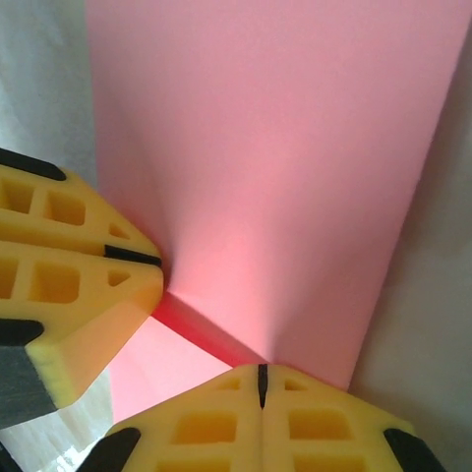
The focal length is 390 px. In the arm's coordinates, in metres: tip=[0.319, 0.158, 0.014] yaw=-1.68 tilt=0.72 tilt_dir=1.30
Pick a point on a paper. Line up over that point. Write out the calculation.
Paper: at (281, 167)
Where the gripper would land: (275, 377)
Error right in the image: about 0.001 m
Error up in the image: about 0.052 m
Image right, in the arm's axes = (cos(yaw), sin(yaw)) = (cos(-1.68), sin(-1.68)) = (-0.109, -0.994)
Image up, in the arm's axes = (-sin(yaw), cos(yaw)) = (0.994, -0.109)
Move = error right * image right + error up * image up = 0.001 * (-0.109, -0.994) + 0.052 * (0.994, -0.109) = (0.052, -0.007) m
Goal = tip + move = (0.319, 0.158) + (0.052, -0.007) = (0.371, 0.151) m
Distance to move = sqrt(0.052^2 + (-0.007)^2) = 0.052 m
Lined up already (within 0.02 m)? 0.052 >= 0.02, so no
